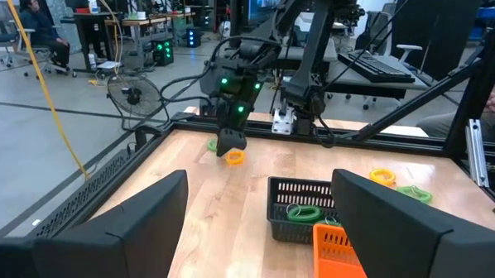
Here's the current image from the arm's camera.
Q: What's the left-right, up-down, front-back correction to get the jaws on the black basket seen at x=308, y=192? Roughly is fine. Answer in a sentence.
A: Head 13cm to the right, 21cm down and 32cm forward.
Q: Sideways and up-down adjustment to point the claw at the orange basket seen at x=338, y=265? Roughly is fine. Tell me briefly.
A: 14cm to the right and 26cm down.
Q: Along the gripper's forward direction, how far do the fingertips have left to the orange basket seen at x=338, y=265? Roughly is fine. Tell me briefly.
A: Around 20cm forward.
